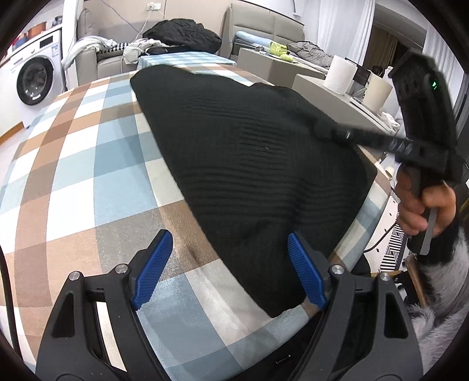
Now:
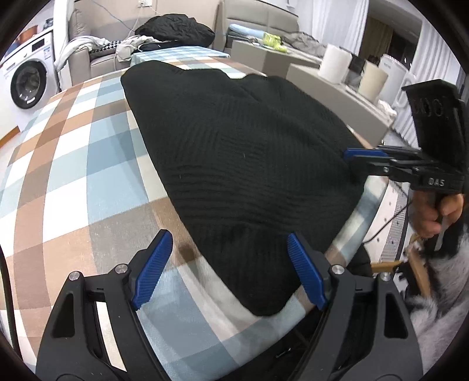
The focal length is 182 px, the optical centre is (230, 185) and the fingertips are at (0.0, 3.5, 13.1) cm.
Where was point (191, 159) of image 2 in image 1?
[204, 160]
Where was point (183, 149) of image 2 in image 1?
[195, 150]
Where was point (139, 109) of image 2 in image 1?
[151, 111]
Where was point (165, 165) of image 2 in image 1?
[178, 165]
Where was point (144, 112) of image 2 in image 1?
[156, 114]
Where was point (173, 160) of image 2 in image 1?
[186, 160]
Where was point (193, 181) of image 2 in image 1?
[206, 181]
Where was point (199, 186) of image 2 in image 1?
[211, 186]
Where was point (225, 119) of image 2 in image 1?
[236, 123]
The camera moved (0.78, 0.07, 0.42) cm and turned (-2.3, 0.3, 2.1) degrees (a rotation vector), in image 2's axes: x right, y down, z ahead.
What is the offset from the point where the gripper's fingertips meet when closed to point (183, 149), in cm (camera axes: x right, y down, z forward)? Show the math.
Same point in image 1: (195, 150)
Lens distortion: small
Without the rotation = (195, 150) rotated by (2.3, -0.3, -2.1) degrees = (192, 144)
Disparity in x = 192 − 183 = 9 px, too small to triangulate
Depth ≈ 16.1 cm
Right of the camera ≈ -4.3 cm
Down from the camera ≈ -3.3 cm
Offset = (right, down, depth) − fingertips = (-4.3, -3.3, 16.1) − (0.0, 3.5, 13.1) = (-4.3, -6.8, 3.0) cm
Would the fingertips close on that exact spot? no
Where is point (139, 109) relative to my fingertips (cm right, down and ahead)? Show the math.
Same point in image 1: (151, 111)
Lens distortion: too large to triangulate
Depth ≈ 19.9 cm
Right of the camera ≈ -11.7 cm
Down from the camera ≈ -9.8 cm
Offset = (right, down, depth) − fingertips = (-11.7, -9.8, 19.9) − (0.0, 3.5, 13.1) = (-11.7, -13.3, 6.8) cm
Would the fingertips close on that exact spot? no
